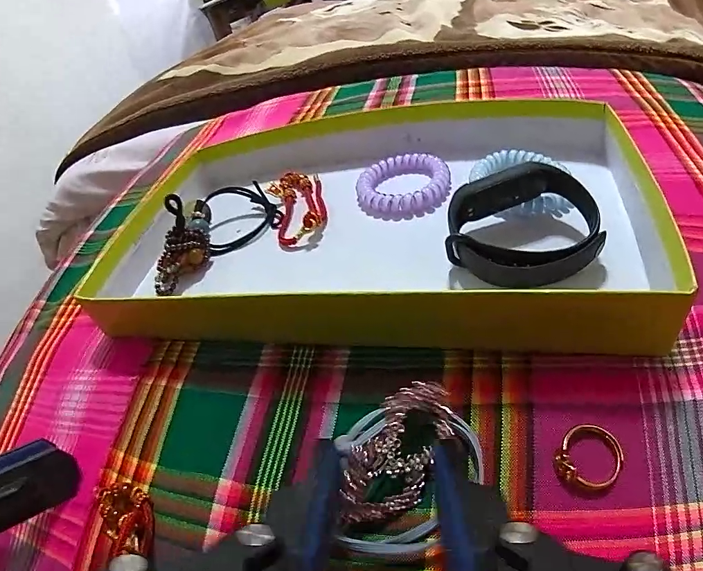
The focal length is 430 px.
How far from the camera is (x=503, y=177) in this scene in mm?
169

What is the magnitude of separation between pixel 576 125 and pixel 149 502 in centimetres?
27.8

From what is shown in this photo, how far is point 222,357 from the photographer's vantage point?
0.591ft

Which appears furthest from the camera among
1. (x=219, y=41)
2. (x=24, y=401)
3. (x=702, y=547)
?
(x=219, y=41)

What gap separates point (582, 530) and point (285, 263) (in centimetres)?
17.0

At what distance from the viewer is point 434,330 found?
0.142 m

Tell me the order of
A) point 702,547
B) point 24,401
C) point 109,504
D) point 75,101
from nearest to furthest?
point 702,547 → point 109,504 → point 24,401 → point 75,101

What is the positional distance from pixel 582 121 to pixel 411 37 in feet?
2.032

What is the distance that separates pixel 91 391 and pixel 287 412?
12.3 cm

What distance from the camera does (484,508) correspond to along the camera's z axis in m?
0.081

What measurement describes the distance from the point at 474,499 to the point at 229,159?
0.273m

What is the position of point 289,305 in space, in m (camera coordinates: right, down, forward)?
(-0.022, 0.007, 0.148)

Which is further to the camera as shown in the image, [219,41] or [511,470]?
[219,41]

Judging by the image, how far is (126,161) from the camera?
59.5 centimetres

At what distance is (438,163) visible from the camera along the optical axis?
8.81 inches

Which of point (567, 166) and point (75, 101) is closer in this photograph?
point (567, 166)

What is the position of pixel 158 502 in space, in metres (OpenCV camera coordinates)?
(-0.076, 0.080, 0.137)

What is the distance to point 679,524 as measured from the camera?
0.082 m

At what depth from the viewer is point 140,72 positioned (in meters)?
1.643

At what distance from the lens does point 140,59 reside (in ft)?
5.351

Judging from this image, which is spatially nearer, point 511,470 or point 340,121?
point 511,470

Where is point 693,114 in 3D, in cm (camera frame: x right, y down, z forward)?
(24.9, -14.2, 22.5)

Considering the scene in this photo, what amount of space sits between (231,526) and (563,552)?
108mm
